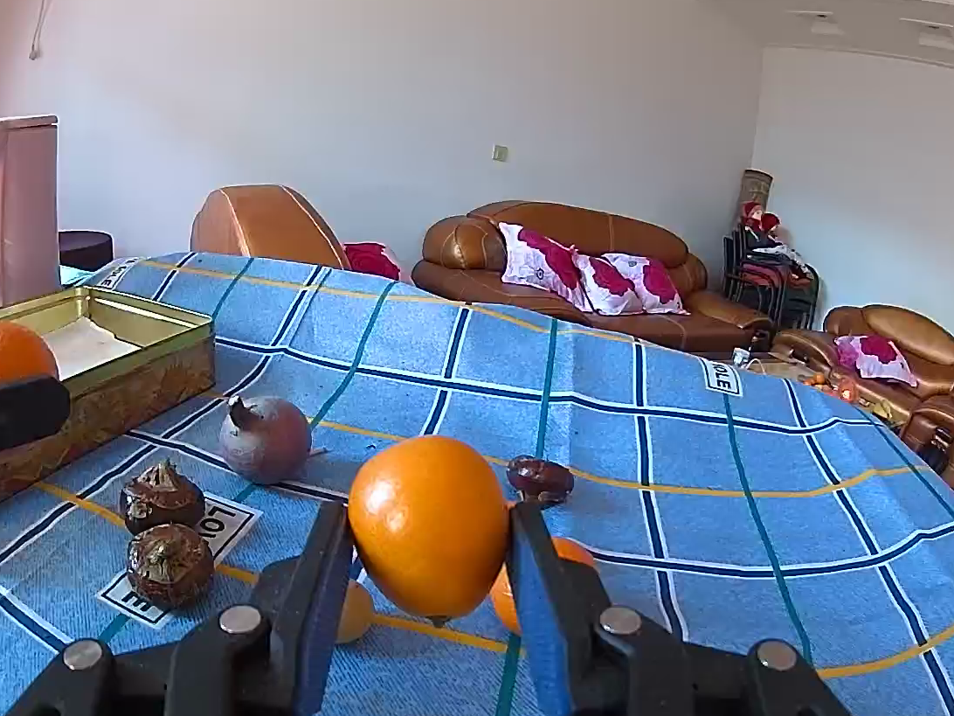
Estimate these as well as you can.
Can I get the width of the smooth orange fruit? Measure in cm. I'd estimate 3.2 cm.
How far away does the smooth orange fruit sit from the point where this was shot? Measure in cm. The camera is 10.0 cm from the smooth orange fruit.
